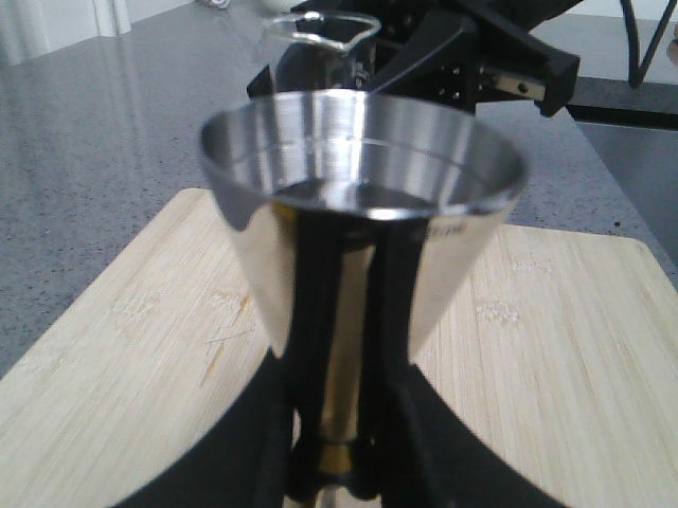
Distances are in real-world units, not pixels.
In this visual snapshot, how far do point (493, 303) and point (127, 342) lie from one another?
0.16m

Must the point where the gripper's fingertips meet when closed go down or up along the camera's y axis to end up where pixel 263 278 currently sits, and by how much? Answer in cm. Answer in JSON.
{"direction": "up", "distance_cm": 2.6}

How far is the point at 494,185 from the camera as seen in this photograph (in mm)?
95

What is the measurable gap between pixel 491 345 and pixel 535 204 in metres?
0.19

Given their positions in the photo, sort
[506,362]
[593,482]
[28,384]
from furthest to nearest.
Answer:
1. [506,362]
2. [28,384]
3. [593,482]

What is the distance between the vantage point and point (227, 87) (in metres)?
0.58

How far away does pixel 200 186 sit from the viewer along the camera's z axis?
37.4 cm

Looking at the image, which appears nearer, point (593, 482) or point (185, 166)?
point (593, 482)

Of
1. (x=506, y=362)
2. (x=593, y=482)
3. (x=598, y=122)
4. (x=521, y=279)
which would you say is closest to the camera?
(x=593, y=482)

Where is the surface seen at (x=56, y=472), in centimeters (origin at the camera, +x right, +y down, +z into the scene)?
(-8.8, 7.5, 16.4)

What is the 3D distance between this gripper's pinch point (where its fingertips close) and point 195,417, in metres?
0.09

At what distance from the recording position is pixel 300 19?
203 mm

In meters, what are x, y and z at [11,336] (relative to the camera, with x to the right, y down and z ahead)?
(-0.148, 0.047, 0.238)

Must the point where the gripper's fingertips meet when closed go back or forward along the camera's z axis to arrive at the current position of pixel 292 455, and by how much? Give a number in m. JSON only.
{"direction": "back", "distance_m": 0.044}

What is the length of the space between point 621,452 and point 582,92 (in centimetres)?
63.9

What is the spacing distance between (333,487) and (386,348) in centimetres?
3.1

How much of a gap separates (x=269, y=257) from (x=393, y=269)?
0.02m

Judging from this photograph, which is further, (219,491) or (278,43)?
(278,43)

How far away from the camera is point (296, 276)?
6.8 cm

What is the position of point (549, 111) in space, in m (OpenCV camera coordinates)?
(0.087, -0.051, 0.219)

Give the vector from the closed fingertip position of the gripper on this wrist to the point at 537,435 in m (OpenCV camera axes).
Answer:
(0.070, 0.038, 0.068)

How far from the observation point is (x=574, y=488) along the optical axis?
0.550 ft

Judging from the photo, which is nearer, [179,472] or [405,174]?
[179,472]

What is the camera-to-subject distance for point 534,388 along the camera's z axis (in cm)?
20.2

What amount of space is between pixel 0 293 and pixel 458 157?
255 millimetres

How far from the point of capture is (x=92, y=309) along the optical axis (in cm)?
23.0

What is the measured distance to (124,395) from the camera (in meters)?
0.19
